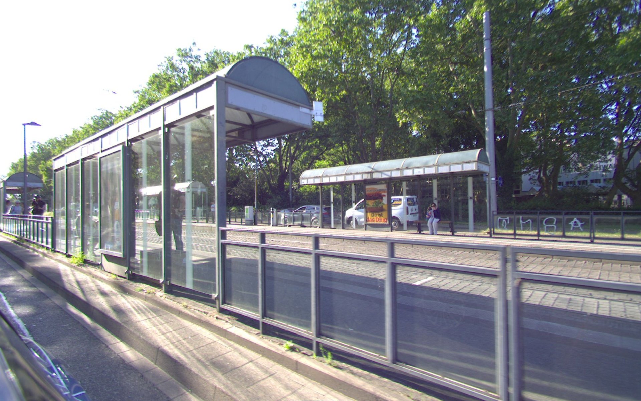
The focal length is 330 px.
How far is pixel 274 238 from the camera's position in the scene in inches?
628

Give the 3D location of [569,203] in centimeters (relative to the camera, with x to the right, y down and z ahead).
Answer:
(1857, 28, 2434)

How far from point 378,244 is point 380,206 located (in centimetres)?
326

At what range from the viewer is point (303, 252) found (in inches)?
432

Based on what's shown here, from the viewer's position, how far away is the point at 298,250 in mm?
11192

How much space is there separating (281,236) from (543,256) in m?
10.4

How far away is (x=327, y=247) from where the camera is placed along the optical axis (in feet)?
40.5

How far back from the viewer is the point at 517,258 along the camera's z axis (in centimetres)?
906

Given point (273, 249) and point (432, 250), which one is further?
point (273, 249)

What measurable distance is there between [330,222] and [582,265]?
42.6 feet

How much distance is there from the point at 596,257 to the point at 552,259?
90cm

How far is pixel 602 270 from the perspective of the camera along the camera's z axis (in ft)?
24.9

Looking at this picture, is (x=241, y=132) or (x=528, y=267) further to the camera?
(x=528, y=267)

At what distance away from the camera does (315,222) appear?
18.0 m

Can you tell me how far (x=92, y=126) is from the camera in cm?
6577

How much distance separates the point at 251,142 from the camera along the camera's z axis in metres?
5.98

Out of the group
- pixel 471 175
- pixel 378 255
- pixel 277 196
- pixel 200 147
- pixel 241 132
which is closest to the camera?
pixel 241 132

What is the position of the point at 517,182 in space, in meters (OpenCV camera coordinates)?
(15.70, -1.27, 25.88)

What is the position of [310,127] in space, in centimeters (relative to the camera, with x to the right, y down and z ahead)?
(-7, -104, 499)

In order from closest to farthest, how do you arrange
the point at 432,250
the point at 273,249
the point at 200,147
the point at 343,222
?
the point at 200,147 → the point at 432,250 → the point at 273,249 → the point at 343,222

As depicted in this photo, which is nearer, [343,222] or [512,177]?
[343,222]

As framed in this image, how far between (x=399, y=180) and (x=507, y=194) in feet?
53.7

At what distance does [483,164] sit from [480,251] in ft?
10.9
